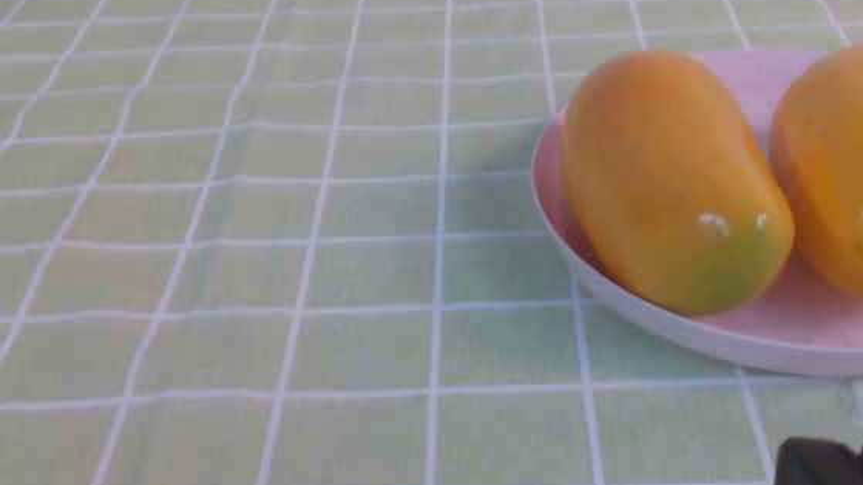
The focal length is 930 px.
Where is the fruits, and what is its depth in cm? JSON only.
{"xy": [672, 183], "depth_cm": 27.6}
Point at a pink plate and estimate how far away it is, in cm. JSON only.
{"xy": [803, 335], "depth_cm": 29.9}
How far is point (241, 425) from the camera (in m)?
0.286
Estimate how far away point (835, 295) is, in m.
0.312
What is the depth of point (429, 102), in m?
0.425
